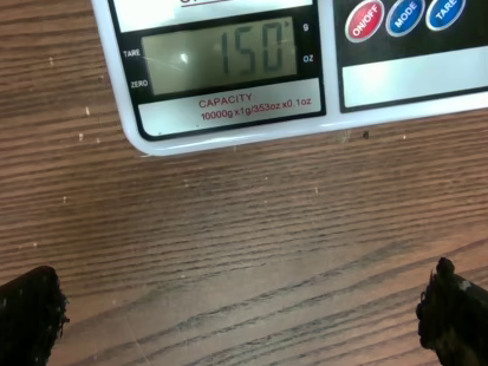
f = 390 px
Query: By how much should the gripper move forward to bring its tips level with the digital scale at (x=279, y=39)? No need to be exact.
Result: 6 cm
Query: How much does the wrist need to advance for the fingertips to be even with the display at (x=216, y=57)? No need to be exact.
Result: 6 cm
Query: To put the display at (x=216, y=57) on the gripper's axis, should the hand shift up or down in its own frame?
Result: Up
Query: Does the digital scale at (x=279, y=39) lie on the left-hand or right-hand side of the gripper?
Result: Right
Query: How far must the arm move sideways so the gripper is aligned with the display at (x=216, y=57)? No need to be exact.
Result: 1 cm to the left
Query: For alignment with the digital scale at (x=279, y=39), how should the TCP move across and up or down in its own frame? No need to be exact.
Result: 1 cm to the right, 5 cm up
